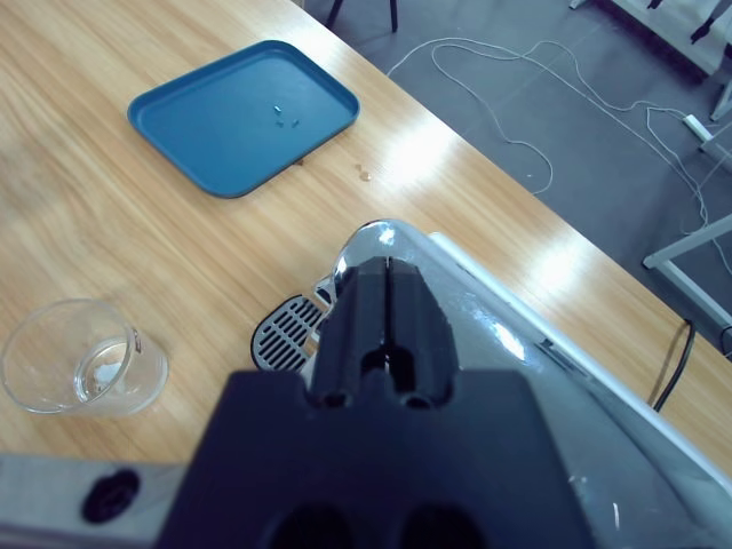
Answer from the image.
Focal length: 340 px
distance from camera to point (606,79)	2.13 m
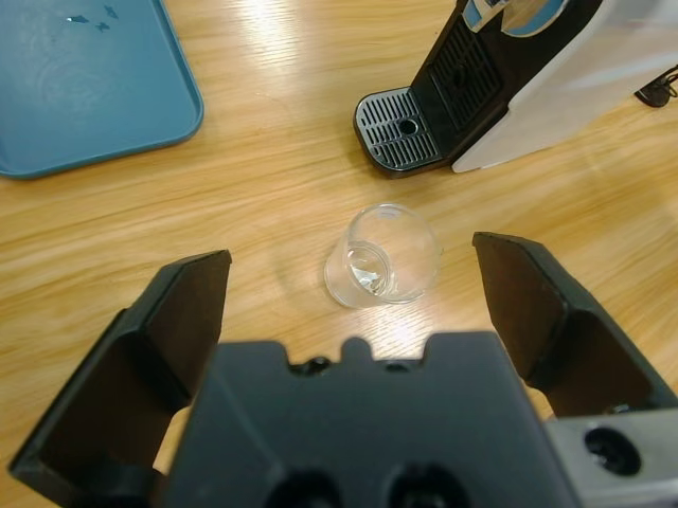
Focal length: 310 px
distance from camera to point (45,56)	0.25 m
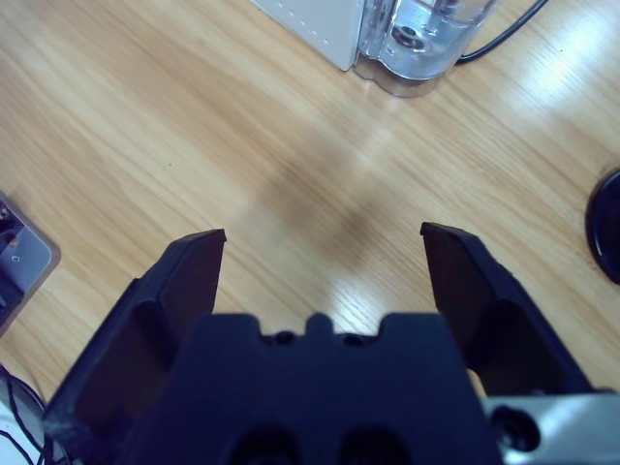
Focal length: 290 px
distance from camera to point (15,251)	0.23 m
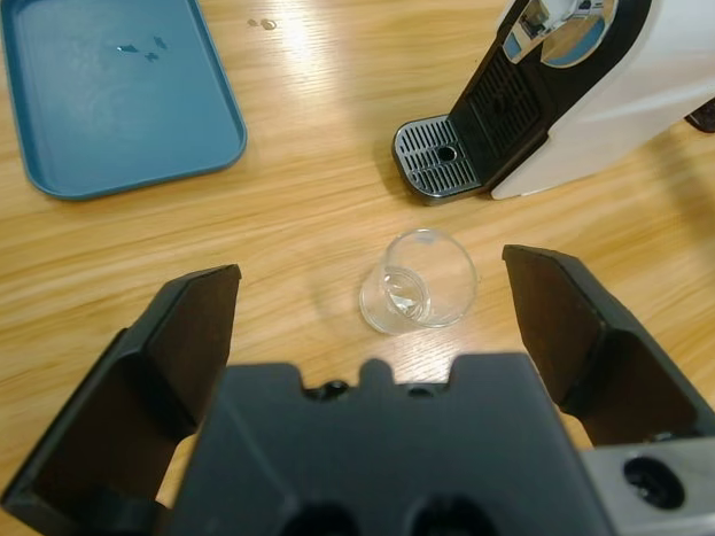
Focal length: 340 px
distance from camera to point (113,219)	0.28 m
